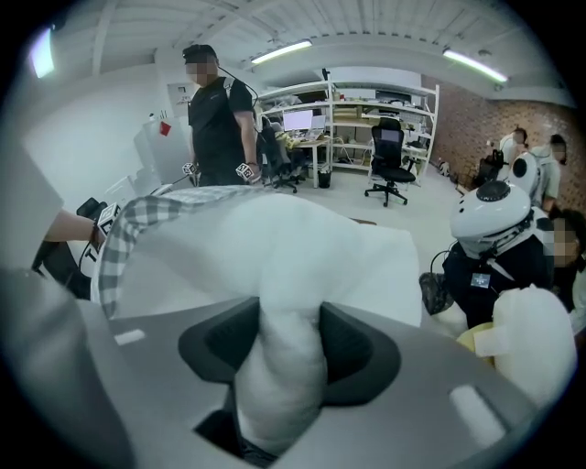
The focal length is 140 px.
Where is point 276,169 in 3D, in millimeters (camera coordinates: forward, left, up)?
(2195, 293, 976)

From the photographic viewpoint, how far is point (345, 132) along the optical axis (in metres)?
2.637

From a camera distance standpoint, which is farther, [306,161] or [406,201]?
[306,161]

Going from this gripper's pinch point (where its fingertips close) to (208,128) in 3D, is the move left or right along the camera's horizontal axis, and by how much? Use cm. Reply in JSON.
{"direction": "left", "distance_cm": 56.6}

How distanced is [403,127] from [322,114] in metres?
1.705

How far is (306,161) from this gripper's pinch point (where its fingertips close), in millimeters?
2728

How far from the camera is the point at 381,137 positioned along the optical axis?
169.0 cm

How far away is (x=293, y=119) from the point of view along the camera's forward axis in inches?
92.77

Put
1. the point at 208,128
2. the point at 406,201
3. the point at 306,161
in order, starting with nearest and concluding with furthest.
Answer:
the point at 208,128 → the point at 406,201 → the point at 306,161

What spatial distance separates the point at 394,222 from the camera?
1.604m

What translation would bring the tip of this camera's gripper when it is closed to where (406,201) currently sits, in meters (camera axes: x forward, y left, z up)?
(1.680, -1.782, 0.462)

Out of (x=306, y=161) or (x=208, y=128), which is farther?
(x=306, y=161)

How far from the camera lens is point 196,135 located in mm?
752

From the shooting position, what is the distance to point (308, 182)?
101.66 inches

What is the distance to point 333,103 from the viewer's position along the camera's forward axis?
2.181m

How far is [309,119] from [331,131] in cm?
54.7

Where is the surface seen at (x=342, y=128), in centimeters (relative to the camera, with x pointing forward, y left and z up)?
(259.9, -111.4, 223.8)

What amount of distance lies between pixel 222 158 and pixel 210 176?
190mm

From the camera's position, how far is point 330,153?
2.550 m

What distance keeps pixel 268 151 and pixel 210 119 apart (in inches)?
52.52

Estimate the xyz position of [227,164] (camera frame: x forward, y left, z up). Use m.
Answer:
(0.864, 0.465, 0.448)

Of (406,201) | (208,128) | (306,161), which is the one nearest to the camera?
(208,128)

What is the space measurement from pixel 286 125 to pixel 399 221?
2.728m

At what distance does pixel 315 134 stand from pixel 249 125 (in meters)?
1.863

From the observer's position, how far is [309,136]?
7.022ft
